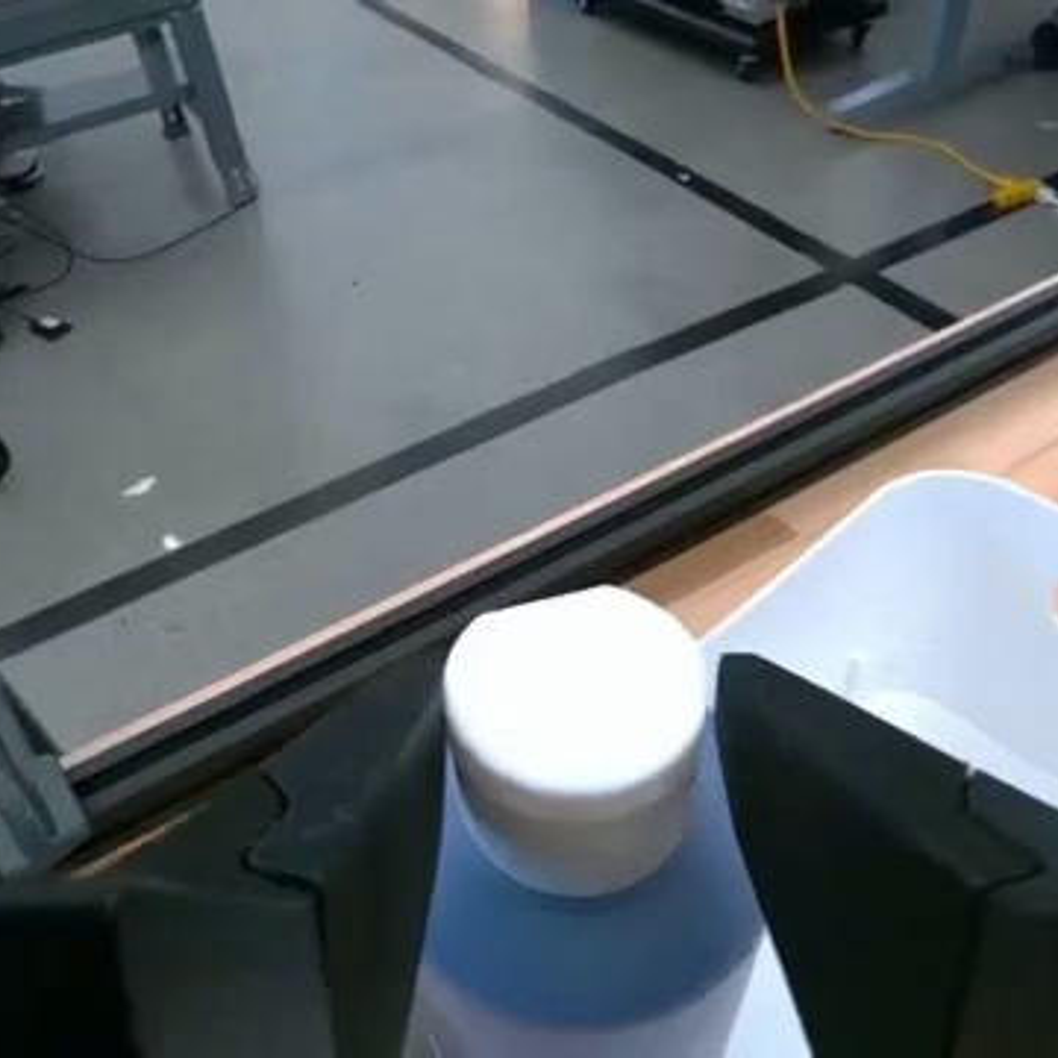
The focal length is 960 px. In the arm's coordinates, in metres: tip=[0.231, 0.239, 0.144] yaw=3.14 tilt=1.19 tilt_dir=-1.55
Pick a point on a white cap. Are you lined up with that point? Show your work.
White cap: pixel (571, 697)
Spot straight below the gripper: (589, 703)
Error right in the image ≈ -0.002 m
Error up in the image ≈ -0.012 m
Image right, in the arm's axes = (cos(yaw), sin(yaw)) = (cos(3.14), sin(3.14)) = (-1.000, 0.002)
Image up, in the arm's axes = (-sin(yaw), cos(yaw)) = (-0.002, -1.000)
Move = error right × image right + error up × image up = -0.002 × (-1.000, 0.002) + (-0.012) × (-0.002, -1.000) = (0.002, 0.012) m
Target = tip + move = (0.231, 0.239) + (0.002, 0.012) = (0.233, 0.251) m
Distance to move = √(0.002² + 0.012²) = 0.012 m
Lined up (within 0.02 m)? 0.012 < 0.02, so yes
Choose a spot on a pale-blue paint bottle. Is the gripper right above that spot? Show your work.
Pale-blue paint bottle: pixel (577, 794)
Spot straight below the gripper: (589, 703)
Error right in the image ≈ -0.002 m
Error up in the image ≈ -0.021 m
Image right, in the arm's axes = (cos(yaw), sin(yaw)) = (cos(3.14), sin(3.14)) = (-1.000, 0.002)
Image up, in the arm's axes = (-sin(yaw), cos(yaw)) = (-0.002, -1.000)
Move = error right × image right + error up × image up = -0.002 × (-1.000, 0.002) + (-0.021) × (-0.002, -1.000) = (0.002, 0.021) m
Target = tip + move = (0.231, 0.239) + (0.002, 0.021) = (0.233, 0.260) m
Distance to move = √(0.002² + 0.021²) = 0.021 m
Lined up (within 0.02 m)? 0.021 ≥ 0.02, so no
